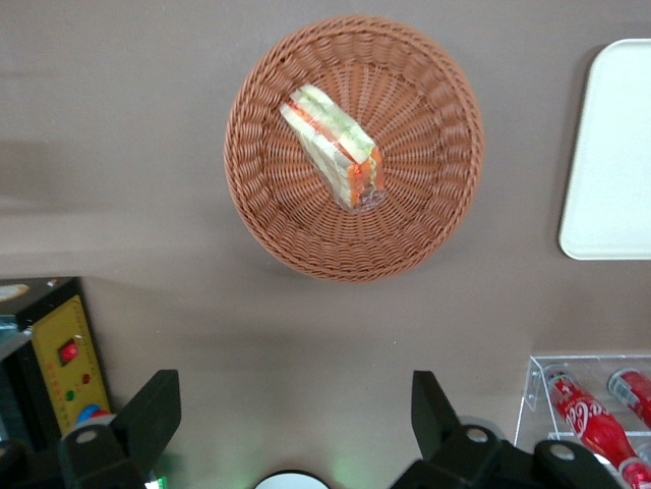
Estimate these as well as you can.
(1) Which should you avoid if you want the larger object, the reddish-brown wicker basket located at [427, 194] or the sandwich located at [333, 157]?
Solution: The sandwich.
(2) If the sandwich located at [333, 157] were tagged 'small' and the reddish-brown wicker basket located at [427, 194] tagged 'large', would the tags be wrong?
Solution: No.
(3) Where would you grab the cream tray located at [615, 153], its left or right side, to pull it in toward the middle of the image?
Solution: Left.
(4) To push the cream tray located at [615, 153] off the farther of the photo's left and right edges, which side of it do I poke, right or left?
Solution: Right.
